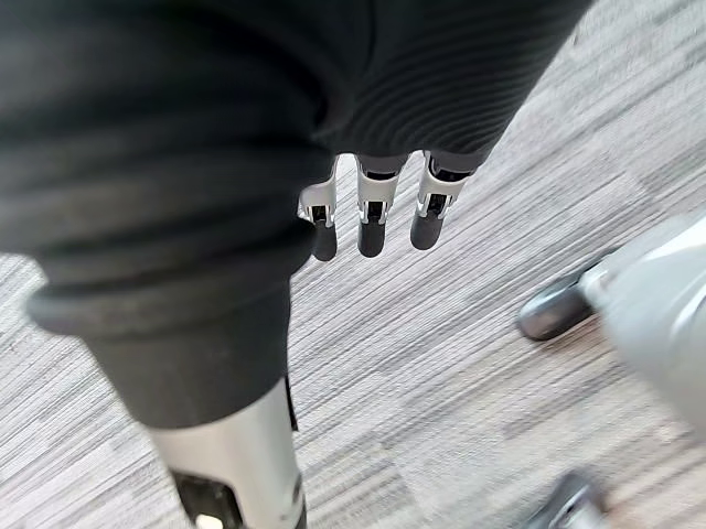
Find the distance between the surface at (546, 337) and the camera. Report lengths in centimetres. 47.4
Find the distance between the surface at (418, 419) and the camera. Report lengths in centimetres. 51.5
Would you say the surface at (142, 255) is behind the surface at (637, 446), depth-wise, from the camera's view? no
In the actual world, the surface at (418, 419) is how far from the surface at (546, 337)? Report lengths in centimetres. 22.2
How far away does the surface at (586, 54) sit from the point where this was shot? Report lengths in centimetres. 48.6
The surface at (269, 380) — depth? Report lengths in centimetres. 6.6
What's the camera's distance to the surface at (532, 131)? Report lengths in centimetres. 49.9
